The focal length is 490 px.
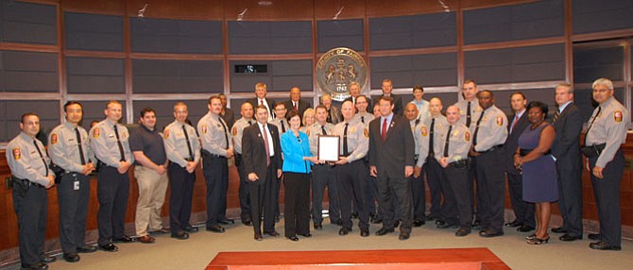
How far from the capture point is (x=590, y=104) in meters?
10.0

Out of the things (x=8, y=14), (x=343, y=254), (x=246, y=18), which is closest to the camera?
(x=343, y=254)

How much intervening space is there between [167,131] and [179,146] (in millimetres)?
241

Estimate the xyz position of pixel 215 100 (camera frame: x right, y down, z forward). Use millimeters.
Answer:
(-1376, -471, 6766)

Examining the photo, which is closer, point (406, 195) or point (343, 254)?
point (343, 254)

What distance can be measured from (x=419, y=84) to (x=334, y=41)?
181 centimetres

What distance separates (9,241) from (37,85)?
3868mm

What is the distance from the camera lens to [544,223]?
5484 millimetres

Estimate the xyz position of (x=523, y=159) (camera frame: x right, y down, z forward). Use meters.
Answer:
(2.38, 0.28, 5.67)

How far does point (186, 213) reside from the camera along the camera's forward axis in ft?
21.2

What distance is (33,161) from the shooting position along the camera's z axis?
4.84 metres

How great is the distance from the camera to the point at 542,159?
18.1ft

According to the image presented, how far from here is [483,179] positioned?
620 cm

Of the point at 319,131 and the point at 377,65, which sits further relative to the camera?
the point at 377,65

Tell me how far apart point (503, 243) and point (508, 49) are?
4427 millimetres

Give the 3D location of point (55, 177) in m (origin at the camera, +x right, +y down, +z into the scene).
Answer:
(-2.71, 0.44, 5.13)

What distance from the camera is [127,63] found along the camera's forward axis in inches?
349

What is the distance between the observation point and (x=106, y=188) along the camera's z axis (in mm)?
5684

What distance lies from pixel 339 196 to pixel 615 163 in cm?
308

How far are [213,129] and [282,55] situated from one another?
10.7 ft

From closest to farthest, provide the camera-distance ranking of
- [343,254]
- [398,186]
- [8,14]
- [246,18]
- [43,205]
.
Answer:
[343,254], [43,205], [398,186], [8,14], [246,18]

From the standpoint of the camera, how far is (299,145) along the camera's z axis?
19.6 feet

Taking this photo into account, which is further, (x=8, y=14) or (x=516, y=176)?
(x=8, y=14)
